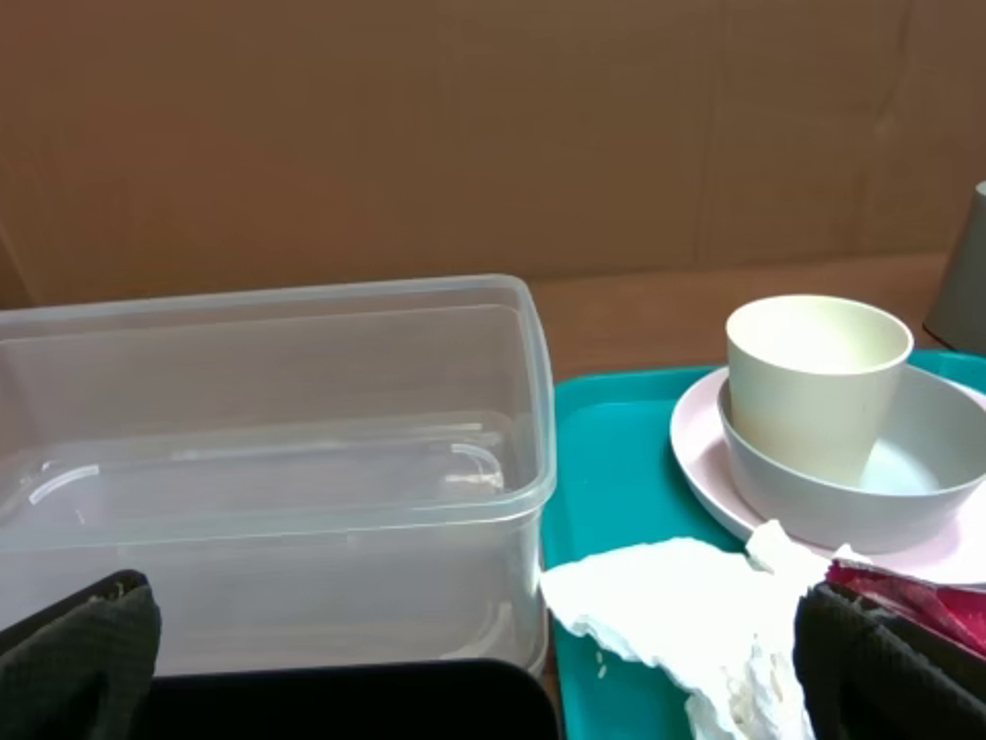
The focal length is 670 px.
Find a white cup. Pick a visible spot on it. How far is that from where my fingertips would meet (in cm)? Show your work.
Where the fingertips would meet: at (474, 608), depth ≈ 9.5 cm
White cup: at (818, 348), depth ≈ 31.4 cm
Forward = object depth − fingertip depth = 31.4 − 9.5 = 21.9 cm
Right of the fingertips ≈ 16.1 cm
Down from the fingertips ≈ -4.5 cm
Straight-line distance = √(forward² + right² + down²) = √(21.9² + 16.1² + (-4.5)²) = 27.6 cm
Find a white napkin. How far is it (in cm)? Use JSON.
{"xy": [680, 605], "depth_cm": 24.7}
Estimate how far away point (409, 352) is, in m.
0.373
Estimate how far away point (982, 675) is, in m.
0.066
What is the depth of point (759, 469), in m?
0.296
